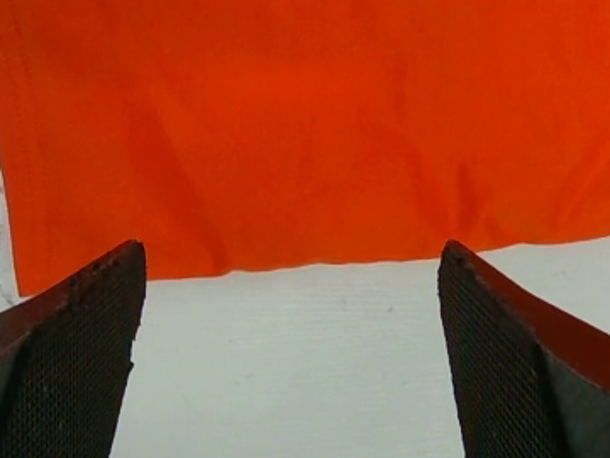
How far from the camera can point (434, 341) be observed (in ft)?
1.115

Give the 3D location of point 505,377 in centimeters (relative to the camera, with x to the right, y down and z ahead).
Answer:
(3.1, 2.2, 10.2)

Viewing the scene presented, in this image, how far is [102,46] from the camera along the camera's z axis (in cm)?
25.7

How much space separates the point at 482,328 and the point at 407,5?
0.188 meters

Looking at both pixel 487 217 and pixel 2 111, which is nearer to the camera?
pixel 2 111

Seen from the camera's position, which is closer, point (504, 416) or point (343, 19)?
point (504, 416)

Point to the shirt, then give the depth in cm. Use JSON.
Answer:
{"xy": [361, 17], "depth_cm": 26.7}

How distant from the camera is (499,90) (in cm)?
28.7

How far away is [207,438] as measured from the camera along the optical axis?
34.4cm

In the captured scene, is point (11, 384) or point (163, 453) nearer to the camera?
point (11, 384)

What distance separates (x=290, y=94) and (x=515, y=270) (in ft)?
0.479

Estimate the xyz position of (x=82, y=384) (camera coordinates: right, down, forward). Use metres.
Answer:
(-0.035, 0.024, 0.107)

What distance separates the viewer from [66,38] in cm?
25.4

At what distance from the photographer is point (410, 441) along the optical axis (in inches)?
14.34

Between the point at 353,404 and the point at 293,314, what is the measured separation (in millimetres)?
64

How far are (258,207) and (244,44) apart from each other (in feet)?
0.233

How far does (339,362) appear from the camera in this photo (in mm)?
336

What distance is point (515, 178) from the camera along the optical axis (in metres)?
0.303
